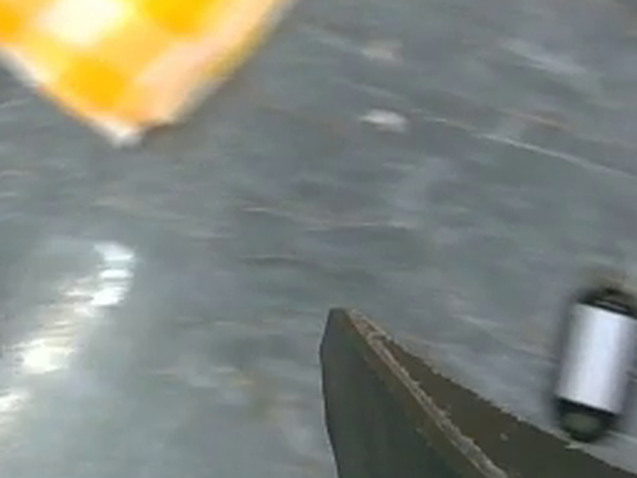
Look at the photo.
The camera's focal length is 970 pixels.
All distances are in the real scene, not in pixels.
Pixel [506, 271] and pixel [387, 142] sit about 5.7 cm from each other.
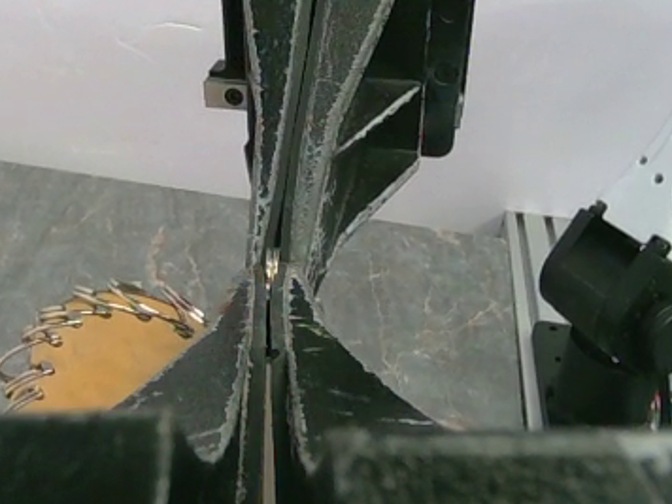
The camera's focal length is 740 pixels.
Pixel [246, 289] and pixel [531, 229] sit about 68.3 cm from each other.
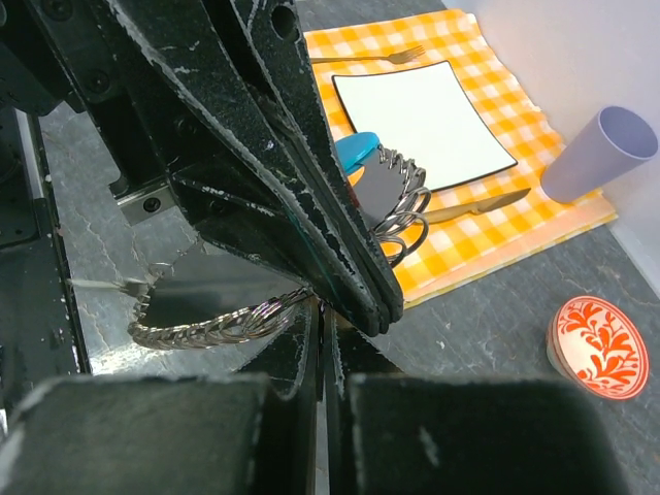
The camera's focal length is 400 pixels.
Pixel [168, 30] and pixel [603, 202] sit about 70.2 cm from each other.
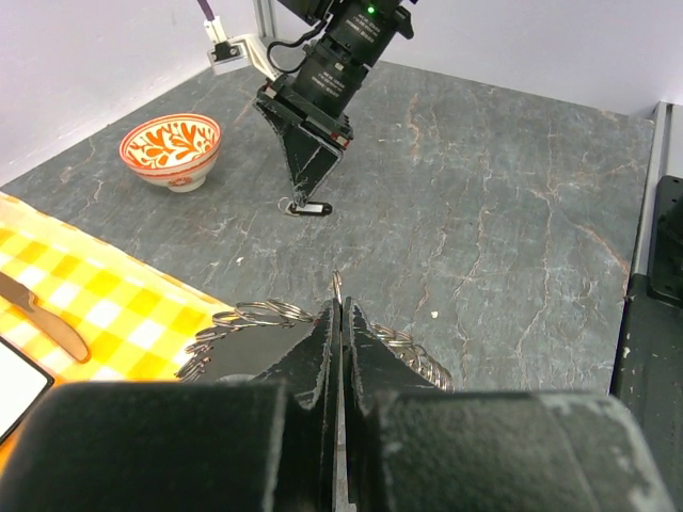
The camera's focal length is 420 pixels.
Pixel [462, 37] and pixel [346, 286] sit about 52.6 cm from each other.
